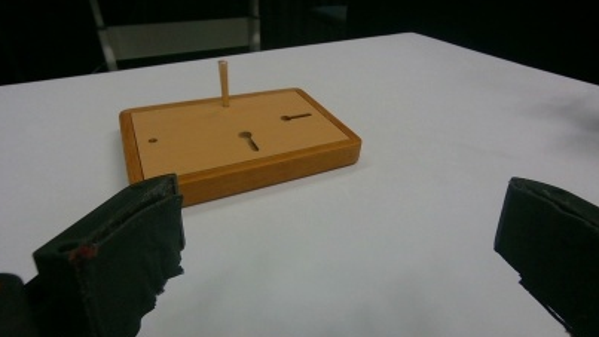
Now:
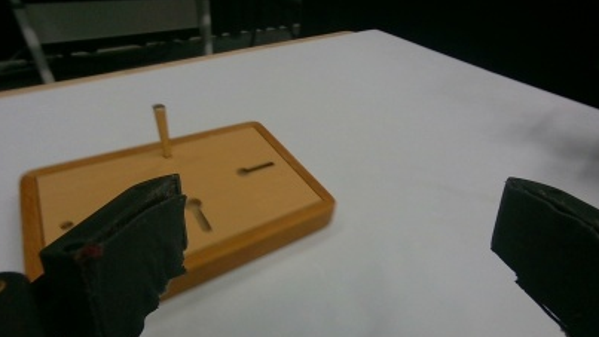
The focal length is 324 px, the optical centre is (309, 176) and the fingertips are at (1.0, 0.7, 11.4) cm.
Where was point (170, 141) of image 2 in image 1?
[228, 97]
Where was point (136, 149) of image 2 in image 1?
[202, 100]
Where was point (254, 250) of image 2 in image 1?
[293, 169]
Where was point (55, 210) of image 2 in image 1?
[144, 132]
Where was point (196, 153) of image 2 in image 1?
[249, 105]
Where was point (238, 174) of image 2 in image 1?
[281, 119]
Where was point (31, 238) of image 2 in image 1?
[129, 146]
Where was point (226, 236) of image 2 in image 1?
[270, 154]
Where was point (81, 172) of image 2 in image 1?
[161, 112]
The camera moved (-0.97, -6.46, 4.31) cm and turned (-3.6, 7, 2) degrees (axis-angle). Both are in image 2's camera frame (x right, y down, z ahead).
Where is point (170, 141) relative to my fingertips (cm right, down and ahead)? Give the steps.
Same point in image 1: (228, 97)
Lens distortion: small
Corrected for the turn = (228, 97) rotated by (3.6, -7, -2) degrees = (179, 75)
Shift in y = 75 - 141 = -66 px
Pixels from centre = 75 - 176 = -101 px
Depth = (focal length * move down - pixels from centre * move ahead) / shift = (324 * (-6.46) - (-101) * 4.31) / (-66) = (-2093.04 - (-435.31)) / (-66) = -1657.73 / (-66) = 25.1 cm
Right of the camera = (x - centre x) * depth / focal length = (170 - 309) * 25.1 / 324 = -10.8 cm
Down from the camera = (y - centre y) * depth / focal length = (141 - 176) * 25.1 / 324 = -2.7 cm
From the fingertips = (right, down, depth) - fingertips = (-10.8, -2.7, 25.1) - (1.0, 0.7, 11.4) = (-11.8, -3.4, 13.7) cm
Between the fingers? no
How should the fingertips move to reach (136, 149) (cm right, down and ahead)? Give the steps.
Same point in image 1: (202, 100)
Lens distortion: small
Corrected for the turn = (202, 100) rotated by (3.6, -7, -2) degrees = (150, 78)
Shift in y = 78 - 149 = -71 px
Pixels from centre = 78 - 176 = -98 px
Depth = (focal length * move down - pixels from centre * move ahead) / shift = (324 * (-6.46) - (-98) * 4.31) / (-71) = (-2093.04 - (-422.38)) / (-71) = -1670.66 / (-71) = 23.5 cm
Right of the camera: about -12.7 cm
Down from the camera: about -2.0 cm
From the fingertips = (right, down, depth) - fingertips = (-12.7, -2.0, 23.5) - (1.0, 0.7, 11.4) = (-13.7, -2.7, 12.1) cm
Between the fingers? no
